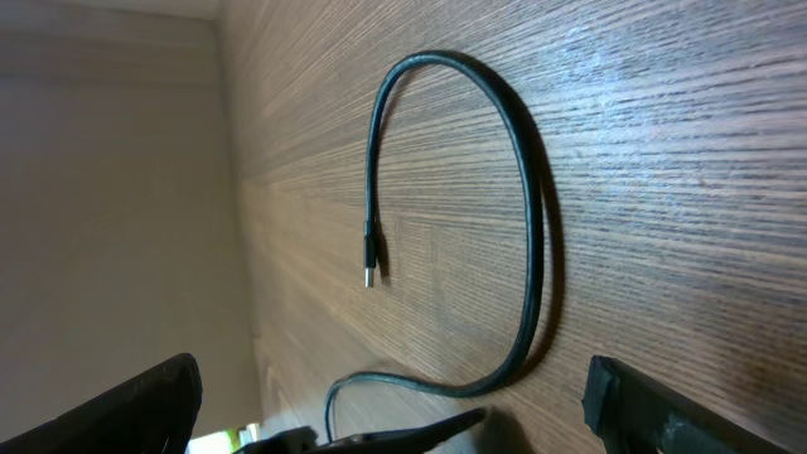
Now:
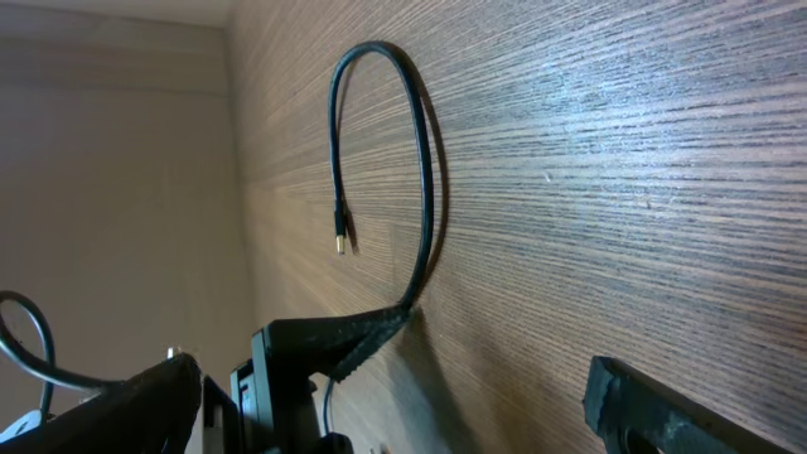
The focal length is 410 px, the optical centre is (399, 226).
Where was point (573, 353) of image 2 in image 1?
[605, 351]
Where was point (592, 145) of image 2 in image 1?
[630, 117]
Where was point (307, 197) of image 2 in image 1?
[303, 191]
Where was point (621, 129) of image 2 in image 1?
[666, 96]
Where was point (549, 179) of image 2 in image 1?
[577, 159]
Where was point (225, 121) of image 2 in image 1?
[217, 116]
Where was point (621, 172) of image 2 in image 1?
[666, 146]
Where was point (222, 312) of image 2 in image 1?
[217, 312]
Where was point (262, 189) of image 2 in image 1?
[257, 185]
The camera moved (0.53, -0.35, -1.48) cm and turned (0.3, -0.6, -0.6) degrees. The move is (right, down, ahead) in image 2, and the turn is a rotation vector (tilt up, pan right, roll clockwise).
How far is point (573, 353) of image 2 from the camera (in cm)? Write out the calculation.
In image 1: (605, 351)
Lens distortion: small
Without the rotation = (605, 351) rotated by (-0.3, 0.6, 0.6) degrees = (609, 356)
Parallax in x = 609 - 573 = 36 px
Pixels from centre = 609 - 399 = 210 px
Depth = (focal length · move right - pixels from centre · move ahead) / parallax = (410 · 0.53 - 210 · (-1.48)) / 36 = (217.3 - (-310.8)) / 36 = 528.1 / 36 = 14.7 cm
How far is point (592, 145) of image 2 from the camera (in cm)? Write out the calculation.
In image 1: (630, 117)
Lens distortion: small
Without the rotation = (630, 117) rotated by (-0.3, 0.6, 0.6) degrees = (636, 121)
Parallax in x = 636 - 592 = 44 px
Pixels from centre = 636 - 399 = 237 px
Depth = (focal length · move right - pixels from centre · move ahead) / parallax = (410 · 0.53 - 237 · (-1.48)) / 44 = (217.3 - (-350.76)) / 44 = 568.06 / 44 = 12.9 cm
